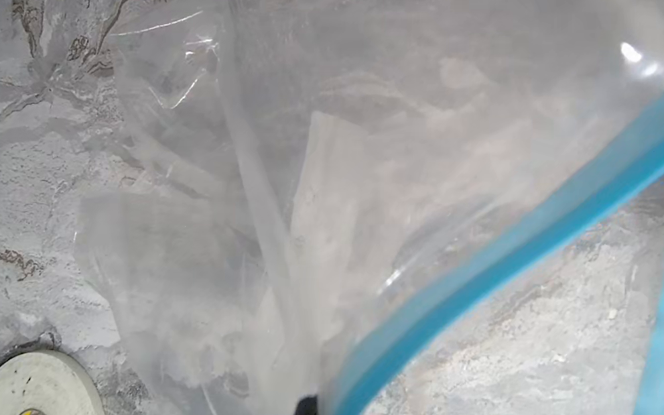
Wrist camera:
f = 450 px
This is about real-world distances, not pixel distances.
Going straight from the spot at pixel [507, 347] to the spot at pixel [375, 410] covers 94 mm.
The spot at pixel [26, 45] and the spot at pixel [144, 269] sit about 228 mm from each other.
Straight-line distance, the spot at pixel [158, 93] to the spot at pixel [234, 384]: 220 mm.
